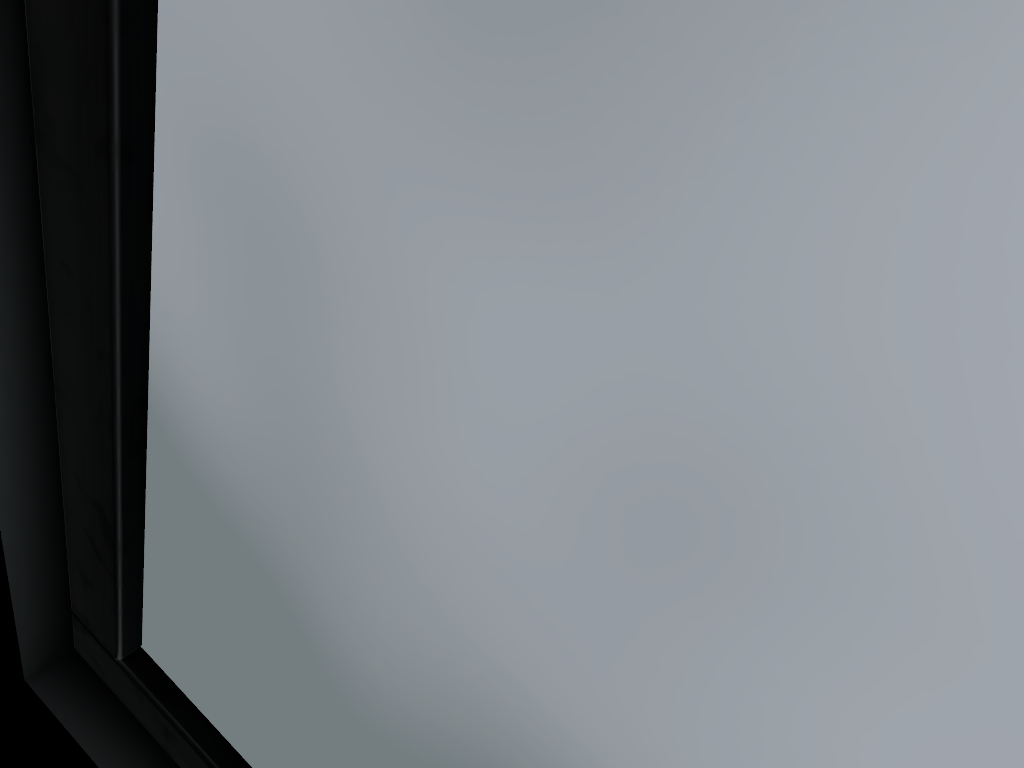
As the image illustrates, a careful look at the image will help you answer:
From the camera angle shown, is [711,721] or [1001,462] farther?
[711,721]

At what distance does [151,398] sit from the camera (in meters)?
0.370

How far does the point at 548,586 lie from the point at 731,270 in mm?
120

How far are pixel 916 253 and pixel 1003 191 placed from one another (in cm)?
1.7

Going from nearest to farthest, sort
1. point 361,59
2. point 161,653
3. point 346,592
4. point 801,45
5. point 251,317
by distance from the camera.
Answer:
point 801,45
point 361,59
point 251,317
point 346,592
point 161,653

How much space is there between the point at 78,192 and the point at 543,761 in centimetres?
24.8

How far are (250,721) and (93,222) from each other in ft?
0.893

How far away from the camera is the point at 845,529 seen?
19.3cm

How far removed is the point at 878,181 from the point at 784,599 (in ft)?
0.331

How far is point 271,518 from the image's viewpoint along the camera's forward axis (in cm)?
35.1

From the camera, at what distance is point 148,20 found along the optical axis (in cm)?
26.0

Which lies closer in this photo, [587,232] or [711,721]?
[587,232]

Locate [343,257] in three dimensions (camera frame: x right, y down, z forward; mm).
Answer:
(-48, -36, 257)

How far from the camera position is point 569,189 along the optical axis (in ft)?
0.654

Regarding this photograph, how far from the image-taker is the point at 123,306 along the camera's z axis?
1.071 feet

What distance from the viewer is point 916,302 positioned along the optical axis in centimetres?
16.3

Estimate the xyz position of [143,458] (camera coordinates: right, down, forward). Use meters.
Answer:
(-0.162, 0.033, 0.396)

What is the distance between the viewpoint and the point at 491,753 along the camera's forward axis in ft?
1.063

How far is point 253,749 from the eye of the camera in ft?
1.549

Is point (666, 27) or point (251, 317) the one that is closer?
point (666, 27)

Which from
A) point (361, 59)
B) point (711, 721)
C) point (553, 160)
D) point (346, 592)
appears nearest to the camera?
point (553, 160)

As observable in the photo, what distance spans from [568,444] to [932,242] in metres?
0.104

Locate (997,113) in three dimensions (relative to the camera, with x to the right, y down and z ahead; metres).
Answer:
(0.077, -0.043, 0.143)
